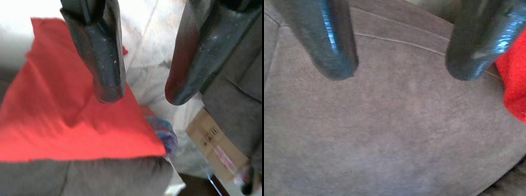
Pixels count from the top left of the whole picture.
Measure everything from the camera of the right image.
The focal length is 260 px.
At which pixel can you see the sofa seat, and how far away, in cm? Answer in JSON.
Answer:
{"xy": [373, 154], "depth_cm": 41.1}

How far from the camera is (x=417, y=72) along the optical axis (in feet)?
1.203

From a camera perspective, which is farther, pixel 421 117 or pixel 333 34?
pixel 421 117

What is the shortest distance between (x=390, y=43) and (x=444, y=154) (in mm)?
212

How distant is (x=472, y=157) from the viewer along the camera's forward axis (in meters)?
0.454

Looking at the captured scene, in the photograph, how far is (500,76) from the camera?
420 millimetres

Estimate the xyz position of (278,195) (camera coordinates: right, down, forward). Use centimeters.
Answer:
(-21.3, 17.9, 47.7)

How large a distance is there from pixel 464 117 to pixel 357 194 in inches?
9.69

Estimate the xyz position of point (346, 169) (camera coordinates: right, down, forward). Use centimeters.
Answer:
(-8.0, 11.9, 43.0)

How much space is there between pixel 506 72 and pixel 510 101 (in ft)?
0.180

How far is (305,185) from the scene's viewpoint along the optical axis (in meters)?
0.454

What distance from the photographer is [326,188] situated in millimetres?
461

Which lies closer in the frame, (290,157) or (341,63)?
(341,63)

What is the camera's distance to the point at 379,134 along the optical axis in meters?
0.390

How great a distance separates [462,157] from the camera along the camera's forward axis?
0.448 meters

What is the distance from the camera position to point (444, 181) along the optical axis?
1.590 ft

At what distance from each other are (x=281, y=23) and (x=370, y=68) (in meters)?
0.123

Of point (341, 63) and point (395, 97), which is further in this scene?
point (395, 97)
